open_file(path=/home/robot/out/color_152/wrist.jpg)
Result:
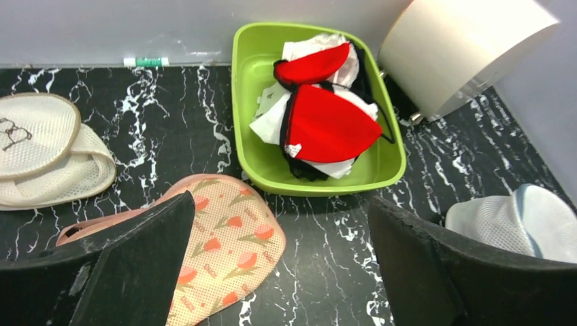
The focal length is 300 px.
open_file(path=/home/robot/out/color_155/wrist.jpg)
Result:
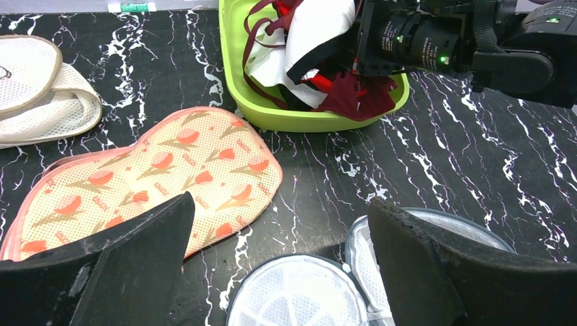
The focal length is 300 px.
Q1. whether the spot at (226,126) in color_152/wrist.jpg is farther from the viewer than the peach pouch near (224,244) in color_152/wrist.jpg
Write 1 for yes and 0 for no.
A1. 1

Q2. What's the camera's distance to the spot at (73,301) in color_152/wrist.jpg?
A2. 0.066 meters.

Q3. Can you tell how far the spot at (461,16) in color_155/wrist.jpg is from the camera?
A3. 0.256 meters.

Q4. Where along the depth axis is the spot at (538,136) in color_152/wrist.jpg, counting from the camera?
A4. 0.704 meters.

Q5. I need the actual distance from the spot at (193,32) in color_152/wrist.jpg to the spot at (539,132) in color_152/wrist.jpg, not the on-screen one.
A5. 0.824 meters.

